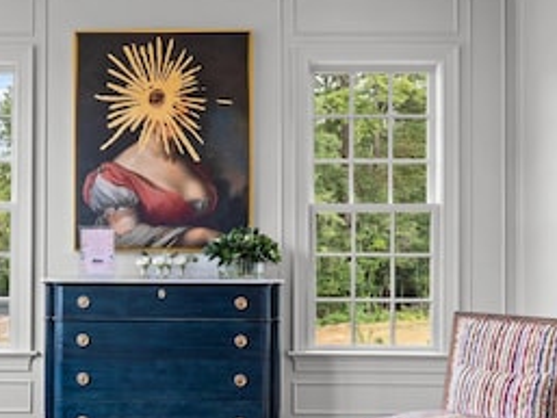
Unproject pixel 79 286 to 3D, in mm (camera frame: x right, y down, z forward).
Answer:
(-1073, 419, 3945)

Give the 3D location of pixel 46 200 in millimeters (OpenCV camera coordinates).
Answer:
(-1389, -52, 4387)

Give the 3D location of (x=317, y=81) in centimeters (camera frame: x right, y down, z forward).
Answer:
(22, -77, 474)

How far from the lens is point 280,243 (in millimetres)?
4565

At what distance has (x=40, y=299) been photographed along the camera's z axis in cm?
436

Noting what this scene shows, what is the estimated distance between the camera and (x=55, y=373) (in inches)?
154

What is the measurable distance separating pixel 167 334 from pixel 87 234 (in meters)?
0.82

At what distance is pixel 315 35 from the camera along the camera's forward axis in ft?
15.3

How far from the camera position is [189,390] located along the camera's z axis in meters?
4.00

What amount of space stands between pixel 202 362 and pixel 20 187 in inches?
60.3

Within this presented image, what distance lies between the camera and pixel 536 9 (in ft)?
15.0

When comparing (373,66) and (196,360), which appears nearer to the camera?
(196,360)

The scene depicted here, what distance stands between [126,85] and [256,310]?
1551 mm

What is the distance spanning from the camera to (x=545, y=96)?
14.7ft

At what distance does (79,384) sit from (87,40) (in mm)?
2024

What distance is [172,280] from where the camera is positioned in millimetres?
4052

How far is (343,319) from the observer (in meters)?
4.68

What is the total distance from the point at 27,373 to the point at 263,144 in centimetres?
198

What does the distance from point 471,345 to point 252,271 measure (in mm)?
1236
